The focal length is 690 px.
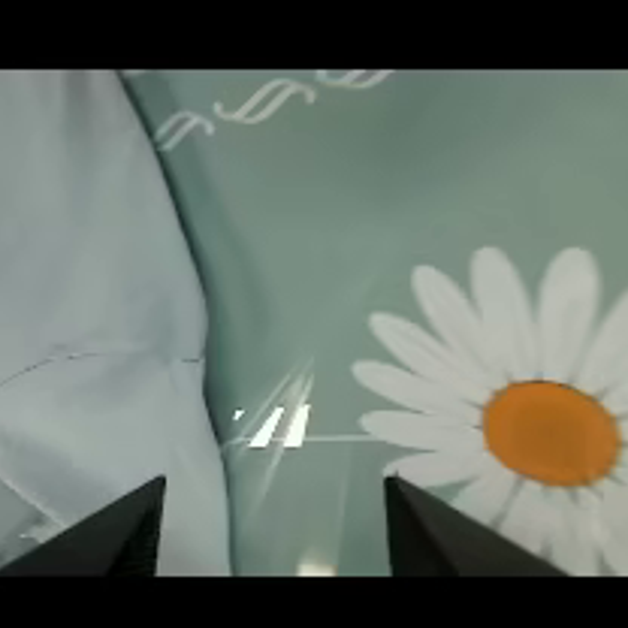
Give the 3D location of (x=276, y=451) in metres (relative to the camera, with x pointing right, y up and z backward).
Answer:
(-0.015, -0.054, -0.271)

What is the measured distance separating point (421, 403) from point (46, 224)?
0.155 metres

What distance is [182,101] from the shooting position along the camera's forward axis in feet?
0.712

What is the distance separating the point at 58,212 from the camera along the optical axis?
0.257 m

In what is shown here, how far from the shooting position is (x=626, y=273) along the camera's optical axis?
191 millimetres

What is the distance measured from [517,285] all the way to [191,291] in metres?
0.112

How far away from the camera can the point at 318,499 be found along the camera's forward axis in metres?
0.277

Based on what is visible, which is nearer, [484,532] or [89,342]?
[484,532]

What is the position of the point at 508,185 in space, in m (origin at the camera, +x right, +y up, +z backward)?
(0.052, 0.034, -0.193)

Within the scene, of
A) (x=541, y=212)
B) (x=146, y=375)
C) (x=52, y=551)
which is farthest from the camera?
(x=146, y=375)

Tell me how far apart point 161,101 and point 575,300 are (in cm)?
13.7

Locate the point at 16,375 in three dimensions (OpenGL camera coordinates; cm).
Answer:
(-13.7, -2.8, -31.0)

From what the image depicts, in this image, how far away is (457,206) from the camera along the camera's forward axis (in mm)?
201

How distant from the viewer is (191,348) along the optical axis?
261mm

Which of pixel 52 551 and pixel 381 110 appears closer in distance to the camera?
pixel 52 551

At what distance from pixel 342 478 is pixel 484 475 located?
5.8cm

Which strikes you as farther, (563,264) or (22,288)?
(22,288)

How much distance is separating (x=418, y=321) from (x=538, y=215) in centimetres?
4.8

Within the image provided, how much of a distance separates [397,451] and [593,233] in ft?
0.324

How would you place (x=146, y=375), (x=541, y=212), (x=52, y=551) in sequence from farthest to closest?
(x=146, y=375) > (x=541, y=212) > (x=52, y=551)

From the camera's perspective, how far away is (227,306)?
0.247m

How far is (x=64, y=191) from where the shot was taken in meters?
0.251

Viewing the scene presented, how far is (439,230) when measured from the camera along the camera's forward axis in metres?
0.205
